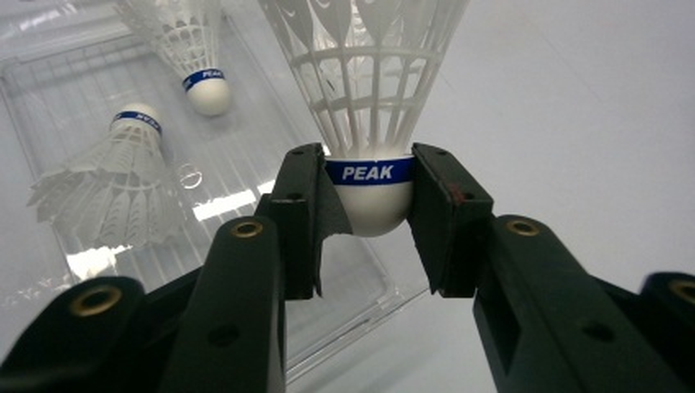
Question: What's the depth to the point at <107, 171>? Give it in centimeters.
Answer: 15.1 cm

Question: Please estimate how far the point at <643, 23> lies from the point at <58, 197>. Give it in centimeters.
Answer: 50.8 cm

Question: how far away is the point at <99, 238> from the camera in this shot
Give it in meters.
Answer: 0.195 m

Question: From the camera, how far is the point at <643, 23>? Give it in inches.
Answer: 14.0 in

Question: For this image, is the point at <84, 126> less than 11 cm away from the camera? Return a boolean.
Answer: false

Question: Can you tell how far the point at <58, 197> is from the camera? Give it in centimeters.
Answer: 17.5 cm

